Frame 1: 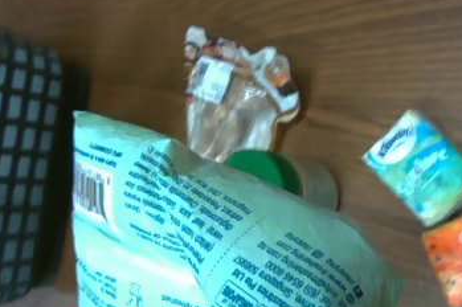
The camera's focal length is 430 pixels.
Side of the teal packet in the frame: right.
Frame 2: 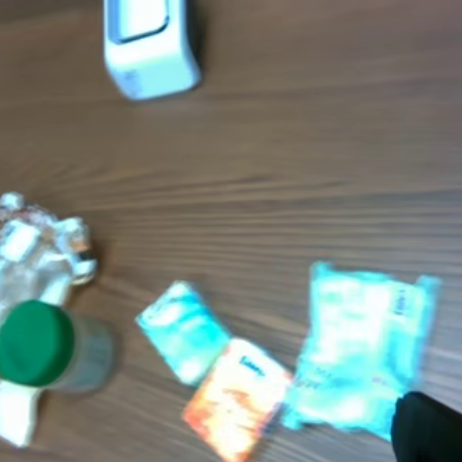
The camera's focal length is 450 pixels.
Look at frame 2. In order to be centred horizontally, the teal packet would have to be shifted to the left.
